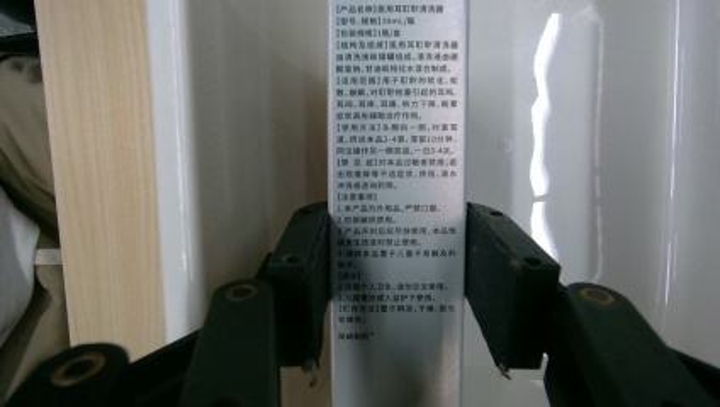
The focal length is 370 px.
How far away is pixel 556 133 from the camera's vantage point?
17.8 centimetres

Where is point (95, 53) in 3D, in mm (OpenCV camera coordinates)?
(-143, -82, 199)

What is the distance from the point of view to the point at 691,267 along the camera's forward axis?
177 mm

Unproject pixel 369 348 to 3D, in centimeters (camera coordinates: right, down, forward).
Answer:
(0.2, 3.5, 8.9)

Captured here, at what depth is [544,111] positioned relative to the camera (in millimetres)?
178

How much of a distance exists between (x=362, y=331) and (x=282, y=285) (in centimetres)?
2.8

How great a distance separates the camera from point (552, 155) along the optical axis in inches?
7.06

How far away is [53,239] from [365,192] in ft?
1.054

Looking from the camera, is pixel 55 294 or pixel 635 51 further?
pixel 55 294

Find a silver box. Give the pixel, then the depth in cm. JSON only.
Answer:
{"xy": [396, 128], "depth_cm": 8.7}

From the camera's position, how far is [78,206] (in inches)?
8.10

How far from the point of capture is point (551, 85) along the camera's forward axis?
6.97 inches

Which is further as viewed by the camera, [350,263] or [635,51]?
[635,51]

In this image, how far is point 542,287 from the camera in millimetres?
68

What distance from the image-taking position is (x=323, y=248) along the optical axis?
84 millimetres

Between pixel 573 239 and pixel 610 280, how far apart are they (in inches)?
1.08

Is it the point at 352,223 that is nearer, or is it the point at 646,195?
the point at 352,223

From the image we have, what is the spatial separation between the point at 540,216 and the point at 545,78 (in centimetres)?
6.7
